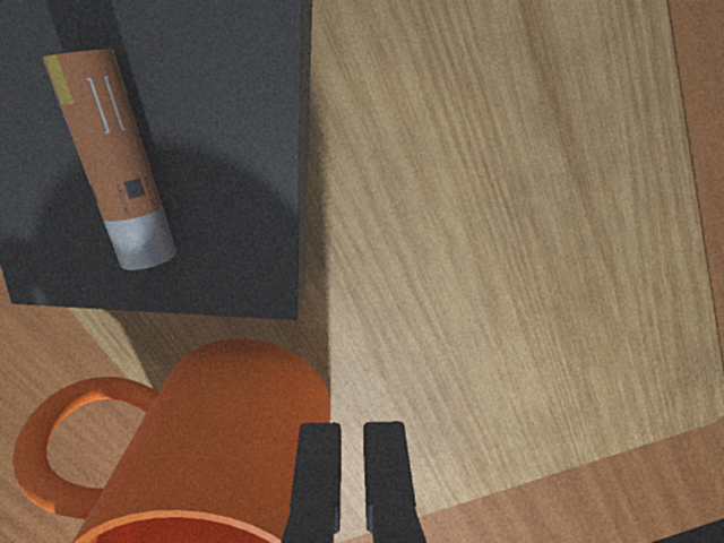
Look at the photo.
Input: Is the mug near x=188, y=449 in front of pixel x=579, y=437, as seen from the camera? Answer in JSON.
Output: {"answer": true}
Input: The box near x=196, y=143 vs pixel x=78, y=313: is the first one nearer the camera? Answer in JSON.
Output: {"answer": true}
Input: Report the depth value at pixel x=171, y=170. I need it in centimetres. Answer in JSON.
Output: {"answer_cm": 15.6}
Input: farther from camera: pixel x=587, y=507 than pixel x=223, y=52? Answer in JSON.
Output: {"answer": true}
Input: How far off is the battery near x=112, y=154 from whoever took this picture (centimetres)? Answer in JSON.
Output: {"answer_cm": 13.6}
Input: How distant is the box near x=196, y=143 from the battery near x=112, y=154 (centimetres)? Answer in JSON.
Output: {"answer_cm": 2.6}
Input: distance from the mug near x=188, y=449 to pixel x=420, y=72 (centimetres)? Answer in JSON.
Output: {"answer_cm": 16.1}
